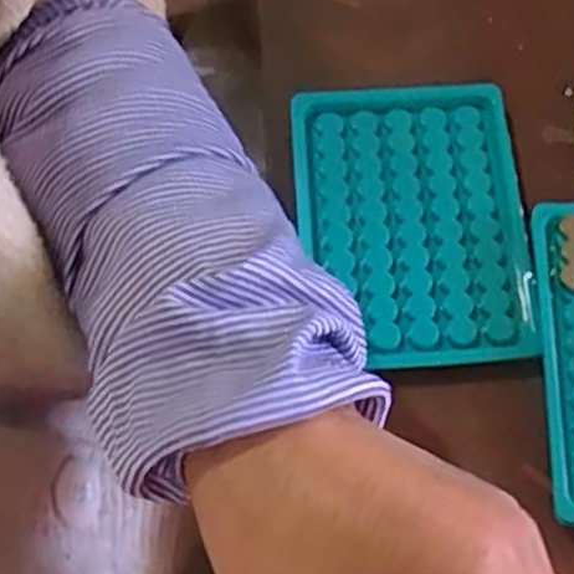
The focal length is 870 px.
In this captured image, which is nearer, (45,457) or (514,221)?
(45,457)

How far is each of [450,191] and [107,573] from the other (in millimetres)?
210

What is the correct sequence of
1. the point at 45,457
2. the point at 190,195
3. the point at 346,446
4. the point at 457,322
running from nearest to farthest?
the point at 346,446
the point at 190,195
the point at 45,457
the point at 457,322

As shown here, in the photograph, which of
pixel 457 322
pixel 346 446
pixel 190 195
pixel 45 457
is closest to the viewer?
pixel 346 446

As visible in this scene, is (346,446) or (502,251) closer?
(346,446)

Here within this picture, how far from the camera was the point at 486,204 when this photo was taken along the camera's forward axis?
378 millimetres

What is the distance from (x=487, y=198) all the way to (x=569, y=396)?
97 millimetres

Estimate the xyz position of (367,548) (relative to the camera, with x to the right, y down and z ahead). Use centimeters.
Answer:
(1.9, 6.2, 20.5)

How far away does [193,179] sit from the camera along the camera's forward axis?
28.7 cm

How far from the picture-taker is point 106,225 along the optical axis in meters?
0.272

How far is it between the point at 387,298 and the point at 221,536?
0.162m

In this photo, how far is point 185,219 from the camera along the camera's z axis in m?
0.269

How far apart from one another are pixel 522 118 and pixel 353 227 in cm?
10.4

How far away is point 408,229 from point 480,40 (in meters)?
0.122

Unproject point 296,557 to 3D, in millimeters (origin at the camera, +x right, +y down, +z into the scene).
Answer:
(3, 65, 210)

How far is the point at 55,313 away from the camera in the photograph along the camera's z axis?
28.6 cm

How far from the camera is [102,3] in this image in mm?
333

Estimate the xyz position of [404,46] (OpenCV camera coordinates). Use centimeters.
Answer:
(5.9, -12.0, 43.5)

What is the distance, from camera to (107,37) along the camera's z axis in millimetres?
321

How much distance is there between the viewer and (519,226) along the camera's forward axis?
370 mm

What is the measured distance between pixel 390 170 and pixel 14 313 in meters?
0.182

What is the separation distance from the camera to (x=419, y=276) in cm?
36.5
